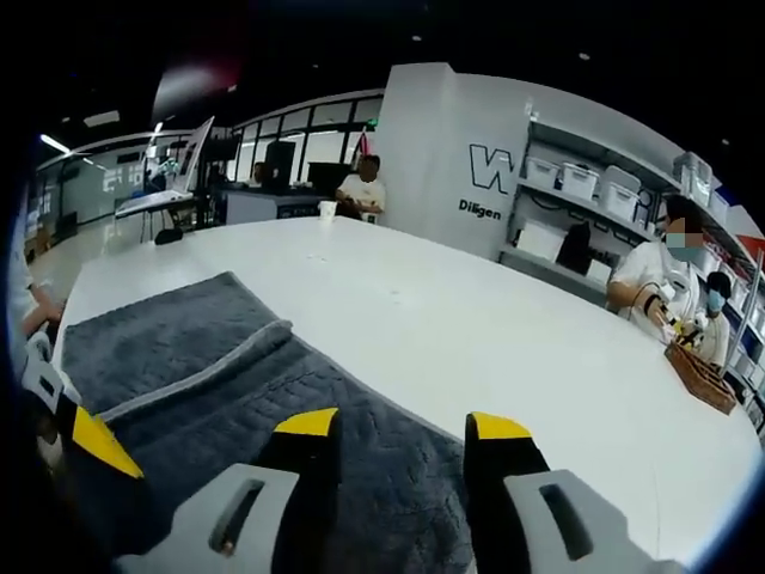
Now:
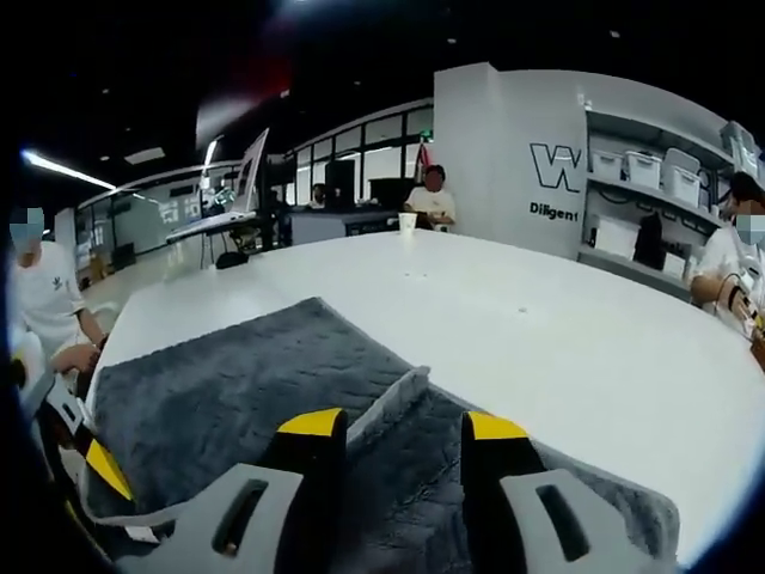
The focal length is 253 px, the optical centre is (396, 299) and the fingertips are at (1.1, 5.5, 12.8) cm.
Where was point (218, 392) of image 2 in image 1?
[155, 336]
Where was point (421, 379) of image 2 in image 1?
[284, 330]
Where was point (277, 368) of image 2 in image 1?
[196, 320]
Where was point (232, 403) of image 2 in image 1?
[164, 342]
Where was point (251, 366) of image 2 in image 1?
[178, 318]
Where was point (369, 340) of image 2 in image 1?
[261, 304]
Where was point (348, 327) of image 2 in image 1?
[248, 295]
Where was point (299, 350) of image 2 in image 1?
[212, 309]
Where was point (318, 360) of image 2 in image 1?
[223, 315]
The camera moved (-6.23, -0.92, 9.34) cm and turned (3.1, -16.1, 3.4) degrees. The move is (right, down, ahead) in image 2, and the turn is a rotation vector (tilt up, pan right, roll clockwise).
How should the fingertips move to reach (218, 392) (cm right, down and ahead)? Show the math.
Same point in image 1: (155, 336)
Lens distortion: too large to triangulate
Estimated depth ≈ 16.8 cm
Right of the camera ≈ -15.4 cm
Down from the camera ≈ 8.0 cm
Offset = (right, down, depth) - fingertips = (-15.4, 8.0, 16.8) - (1.1, 5.5, 12.8) = (-16.5, 2.5, 4.0) cm
Between the fingers? no
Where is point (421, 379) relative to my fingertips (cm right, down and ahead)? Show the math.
Same point in image 1: (284, 330)
Lens distortion: too large to triangulate
Estimated depth ≈ 18.5 cm
Right of the camera ≈ 1.9 cm
Down from the camera ≈ 6.1 cm
Offset = (right, down, depth) - fingertips = (1.9, 6.1, 18.5) - (1.1, 5.5, 12.8) = (0.8, 0.6, 5.7) cm
Between the fingers? no
